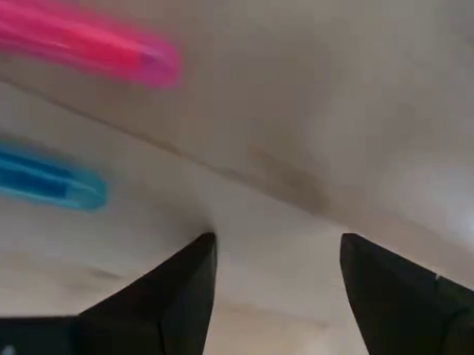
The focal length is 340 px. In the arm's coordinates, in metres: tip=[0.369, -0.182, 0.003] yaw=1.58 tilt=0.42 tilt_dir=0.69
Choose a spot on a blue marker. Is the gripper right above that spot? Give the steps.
Blue marker: at (5, 167)
Spot straight below the gripper: (275, 239)
Gap right in the image ≈ -0.065 m
Gap up in the image ≈ 0.042 m
Image right, in the arm's axes = (cos(yaw), sin(yaw)) = (cos(1.58), sin(1.58)) = (-0.009, 1.000)
Image up, in the arm's axes = (-sin(yaw), cos(yaw)) = (-1.000, -0.009)
Move = gap right × image right + gap up × image up = -0.065 × (-0.009, 1.000) + 0.042 × (-1.000, -0.009) = (-0.041, -0.065) m
Goal = tip + move = (0.369, -0.182) + (-0.041, -0.065) = (0.328, -0.247) m
Distance to move = √((-0.041)² + (-0.065)²) = 0.077 m
Lined up (within 0.02 m)? 0.077 ≥ 0.02, so no
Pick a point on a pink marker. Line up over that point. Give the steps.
Pink marker: at (68, 42)
Spot straight below the gripper: (275, 239)
Gap right in the image ≈ -0.043 m
Gap up in the image ≈ 0.066 m
Image right, in the arm's axes = (cos(yaw), sin(yaw)) = (cos(1.58), sin(1.58)) = (-0.009, 1.000)
Image up, in the arm's axes = (-sin(yaw), cos(yaw)) = (-1.000, -0.009)
Move = gap right × image right + gap up × image up = -0.043 × (-0.009, 1.000) + 0.066 × (-1.000, -0.009) = (-0.066, -0.044) m
Goal = tip + move = (0.369, -0.182) + (-0.066, -0.044) = (0.303, -0.226) m
Distance to move = √((-0.066)² + (-0.044)²) = 0.079 m
Lined up to begin with (within 0.02 m)? 0.079 ≥ 0.02, so no
